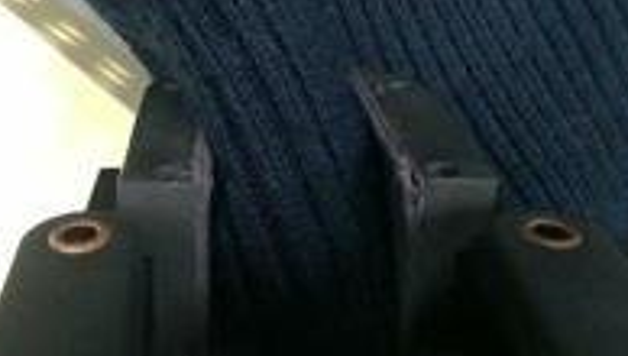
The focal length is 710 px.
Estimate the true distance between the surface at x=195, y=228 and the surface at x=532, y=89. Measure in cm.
around 7.5 centimeters
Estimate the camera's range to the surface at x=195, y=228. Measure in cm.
around 8.3 centimeters
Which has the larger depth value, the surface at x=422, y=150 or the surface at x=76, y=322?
the surface at x=422, y=150
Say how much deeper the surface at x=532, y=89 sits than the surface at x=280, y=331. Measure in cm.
around 3.2 centimeters
